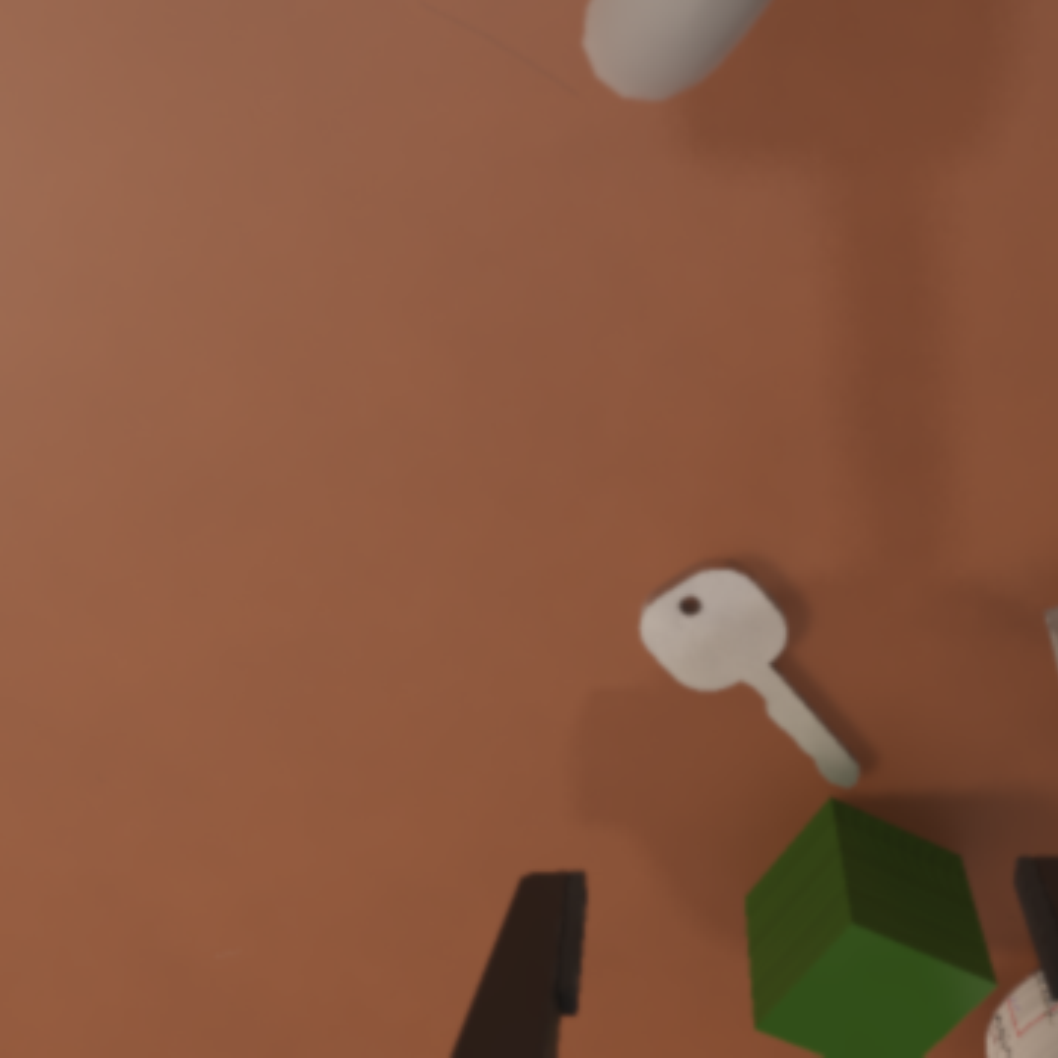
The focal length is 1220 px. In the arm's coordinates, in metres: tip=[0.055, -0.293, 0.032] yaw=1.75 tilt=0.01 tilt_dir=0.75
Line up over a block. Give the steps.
Block: pixel (864, 941)
Spot straight below the gripper: (771, 651)
Error right in the image ≈ 0.014 m
Error up in the image ≈ -0.040 m
Image right, in the arm's axes = (cos(yaw), sin(yaw)) = (cos(1.75), sin(1.75)) = (-0.178, 0.984)
Image up, in the arm's axes = (-sin(yaw), cos(yaw)) = (-0.984, -0.178)
Move = error right × image right + error up × image up = 0.014 × (-0.178, 0.984) + (-0.040) × (-0.984, -0.178) = (0.037, 0.021) m
Goal = tip + move = (0.055, -0.293) + (0.037, 0.021) = (0.092, -0.272) m
Length of the move = √(0.037² + 0.021²) = 0.043 m
Lined up already (within 0.02 m)? 0.043 ≥ 0.02, so no
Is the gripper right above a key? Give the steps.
Key: pixel (737, 651)
Spot straight below the gripper: (771, 651)
Error right in the image ≈ -0.005 m
Error up in the image ≈ 0.001 m
Image right, in the arm's axes = (cos(yaw), sin(yaw)) = (cos(1.75), sin(1.75)) = (-0.178, 0.984)
Image up, in the arm's axes = (-sin(yaw), cos(yaw)) = (-0.984, -0.178)
Move = error right × image right + error up × image up = -0.005 × (-0.178, 0.984) + 0.001 × (-0.984, -0.178) = (0.000, -0.005) m
Goal = tip + move = (0.055, -0.293) + (0.000, -0.005) = (0.055, -0.298) m
Length of the move = √(0.000² + (-0.005)²) = 0.005 m
Lined up (within 0.02 m)? 0.005 < 0.02, so yes
